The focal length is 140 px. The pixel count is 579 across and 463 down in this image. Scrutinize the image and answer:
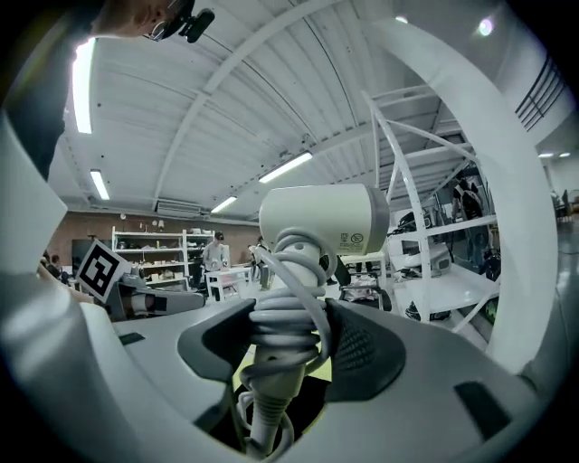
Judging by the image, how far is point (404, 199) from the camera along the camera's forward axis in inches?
50.56

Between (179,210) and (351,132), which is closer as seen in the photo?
(351,132)

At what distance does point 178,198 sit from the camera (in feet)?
10.413

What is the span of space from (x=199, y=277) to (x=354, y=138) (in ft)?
14.337

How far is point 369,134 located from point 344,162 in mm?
1140

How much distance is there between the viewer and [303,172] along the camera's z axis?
10.522 feet

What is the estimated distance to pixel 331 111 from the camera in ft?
5.153

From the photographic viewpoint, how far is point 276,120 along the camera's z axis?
1.671m

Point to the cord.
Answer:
[282,311]

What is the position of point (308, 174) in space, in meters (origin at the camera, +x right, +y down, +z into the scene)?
(0.458, -1.518, 3.358)

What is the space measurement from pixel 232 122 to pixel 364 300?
2736 millimetres

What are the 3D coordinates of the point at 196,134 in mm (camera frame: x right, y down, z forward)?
(-1425, -1503, 1552)

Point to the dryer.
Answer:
(321, 217)

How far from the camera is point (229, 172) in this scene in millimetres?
2703

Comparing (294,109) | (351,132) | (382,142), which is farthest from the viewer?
(351,132)

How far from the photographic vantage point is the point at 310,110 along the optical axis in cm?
154.7

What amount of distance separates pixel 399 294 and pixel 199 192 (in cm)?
472.6

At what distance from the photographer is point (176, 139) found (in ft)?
4.339

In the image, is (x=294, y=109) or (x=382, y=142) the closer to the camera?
(x=382, y=142)
